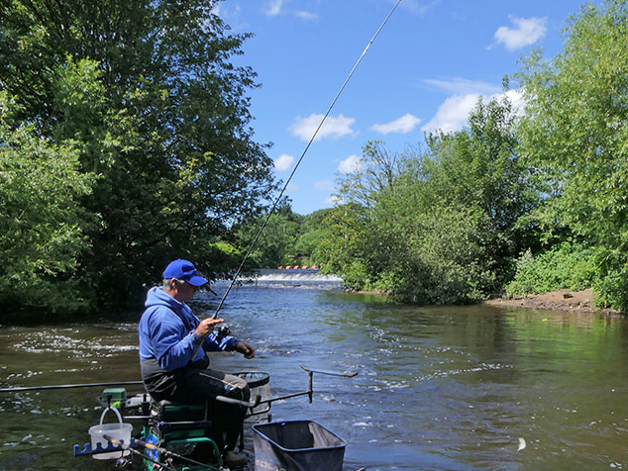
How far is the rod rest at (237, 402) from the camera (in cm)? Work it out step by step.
Opposite edges: (214, 399), (257, 405)
True size ≈ 35.1 cm
Size in the image = √((257 − 214)² + (405 − 399)²) = 43 px
Focal length ≈ 580 px
Depth = focal length × true size / size in the image = 580 × 35.1 / 43 = 473.4 cm
